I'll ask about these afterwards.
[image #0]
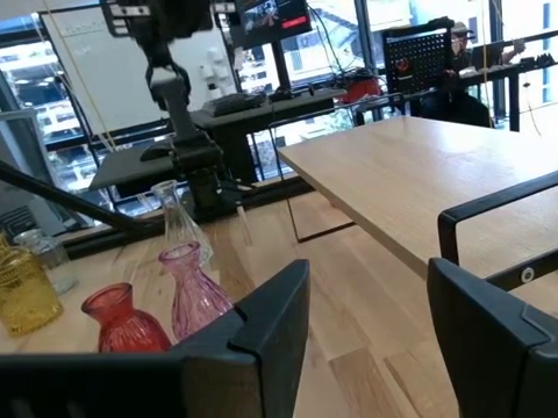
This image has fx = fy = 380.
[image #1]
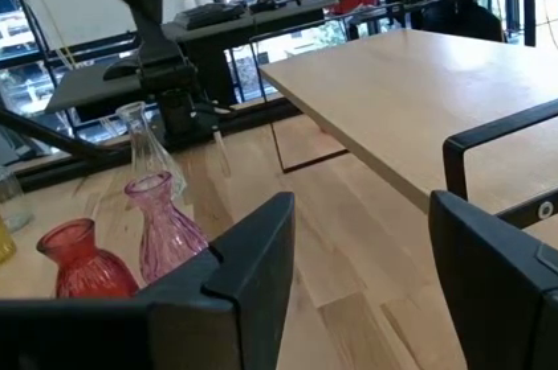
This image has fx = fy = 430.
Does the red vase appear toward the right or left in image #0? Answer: Left.
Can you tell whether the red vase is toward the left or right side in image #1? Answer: Left.
